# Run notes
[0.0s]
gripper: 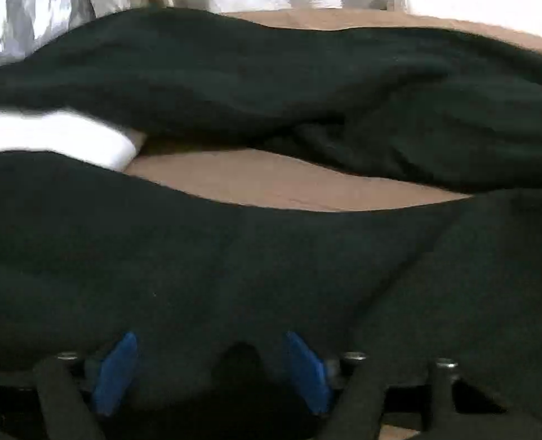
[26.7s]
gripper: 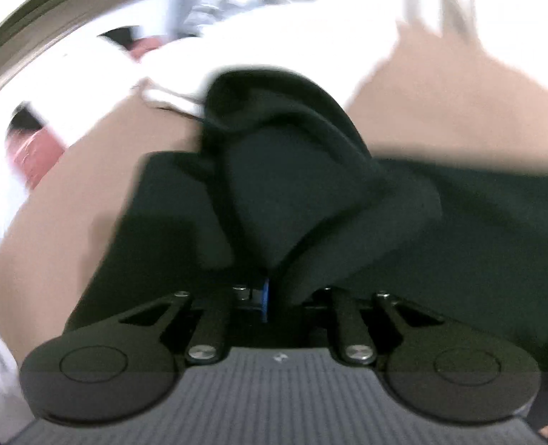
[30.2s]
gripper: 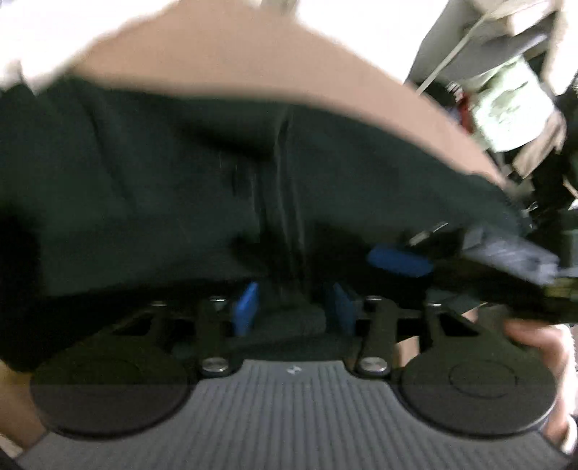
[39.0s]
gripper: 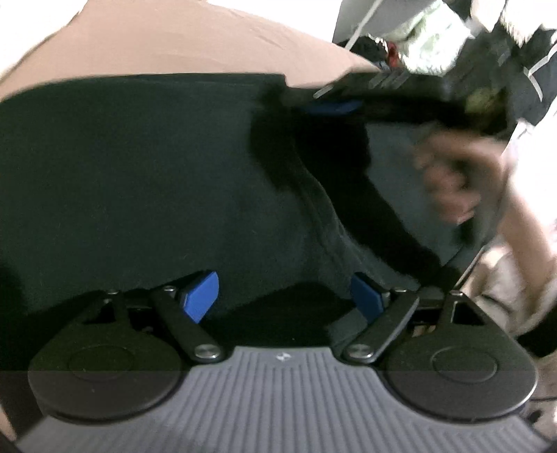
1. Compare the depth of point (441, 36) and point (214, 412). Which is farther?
Point (441, 36)
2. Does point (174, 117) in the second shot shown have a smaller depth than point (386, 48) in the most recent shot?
Yes
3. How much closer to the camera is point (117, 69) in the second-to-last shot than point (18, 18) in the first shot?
21.8 inches
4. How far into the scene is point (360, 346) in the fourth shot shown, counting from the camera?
2.6 inches
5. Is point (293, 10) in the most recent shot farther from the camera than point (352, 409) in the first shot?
Yes
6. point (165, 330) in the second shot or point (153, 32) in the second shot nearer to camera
Point (165, 330) in the second shot
